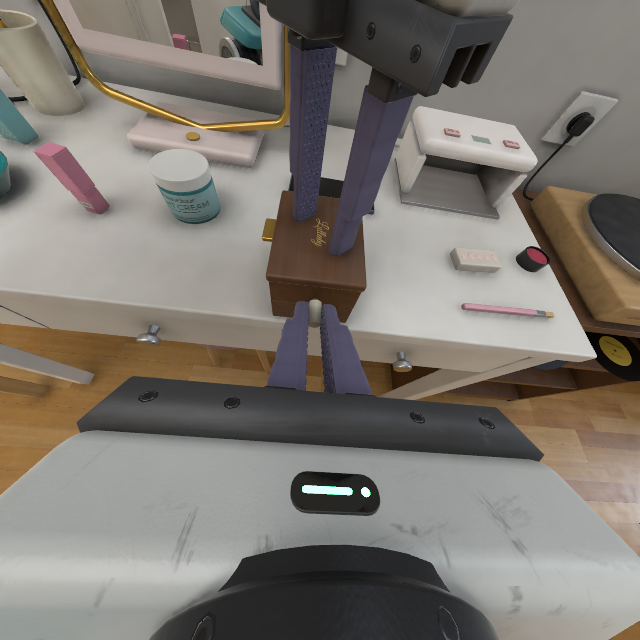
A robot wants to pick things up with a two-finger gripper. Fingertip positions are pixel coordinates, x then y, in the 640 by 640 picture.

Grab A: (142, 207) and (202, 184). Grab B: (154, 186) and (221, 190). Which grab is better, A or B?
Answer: B

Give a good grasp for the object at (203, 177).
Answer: [[152, 194], [222, 182]]

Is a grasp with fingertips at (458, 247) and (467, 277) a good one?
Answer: Yes

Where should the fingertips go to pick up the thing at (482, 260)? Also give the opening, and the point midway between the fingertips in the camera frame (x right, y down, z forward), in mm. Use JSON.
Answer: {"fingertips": [[466, 244], [478, 282]], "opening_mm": 76, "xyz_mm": [238, -90, 354]}

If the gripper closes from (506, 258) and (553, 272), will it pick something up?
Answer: Yes

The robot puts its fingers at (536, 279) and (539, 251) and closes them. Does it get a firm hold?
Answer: Yes

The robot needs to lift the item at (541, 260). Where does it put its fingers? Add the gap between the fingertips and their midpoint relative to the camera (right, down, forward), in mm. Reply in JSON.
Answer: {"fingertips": [[514, 249], [545, 274]], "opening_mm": 61, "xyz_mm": [346, -96, 373]}

